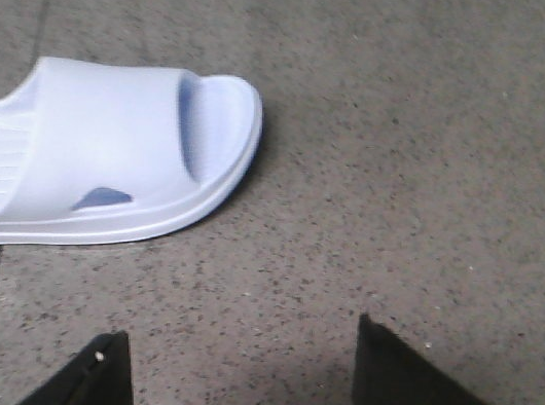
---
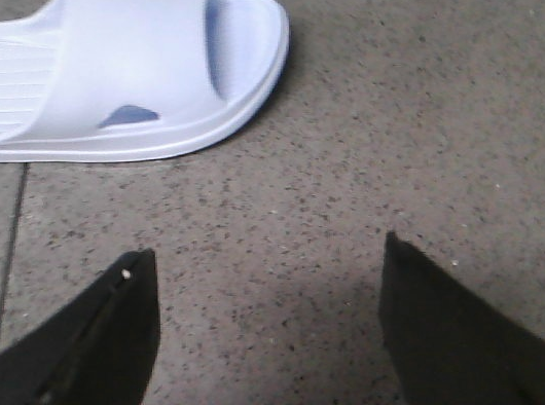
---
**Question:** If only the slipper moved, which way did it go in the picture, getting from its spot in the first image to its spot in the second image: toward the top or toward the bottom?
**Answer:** toward the top

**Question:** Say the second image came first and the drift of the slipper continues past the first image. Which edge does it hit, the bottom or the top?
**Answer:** the bottom

